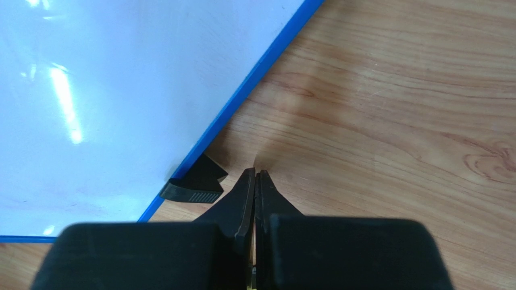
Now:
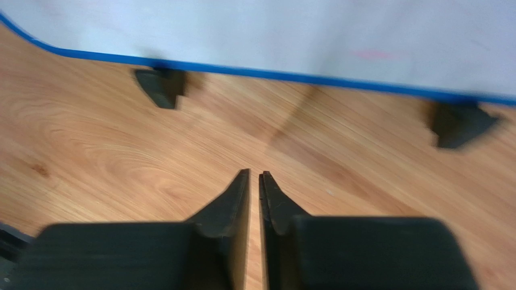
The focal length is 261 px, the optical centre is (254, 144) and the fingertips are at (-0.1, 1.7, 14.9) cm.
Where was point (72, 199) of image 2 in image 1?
[29, 263]
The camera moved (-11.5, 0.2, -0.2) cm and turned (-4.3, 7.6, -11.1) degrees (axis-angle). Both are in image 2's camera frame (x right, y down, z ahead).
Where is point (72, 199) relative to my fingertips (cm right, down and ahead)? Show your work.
In image 1: (29, 263)
Lens distortion: small
With the camera's turn undone = (29, 263) rotated by (4.3, -7.6, 11.1) degrees = (-52, 202)
Shift in x = -52 − 72 = -124 px
Pixels from centre = -52 − 254 = -306 px
Depth = (focal length × move right − pixels from centre × move ahead) / shift = (261 × (-11.5) − (-306) × (-0.2)) / (-124) = (-3001.5 − 61.2) / (-124) = -3062.7 / (-124) = 24.7 cm
Right of the camera ≈ -17.5 cm
Down from the camera ≈ 5.4 cm
From the fingertips = (right, down, depth) − fingertips = (-17.5, 5.4, 24.7) − (-0.1, 1.7, 14.9) = (-17.4, 3.7, 9.8) cm
Between the fingers? no
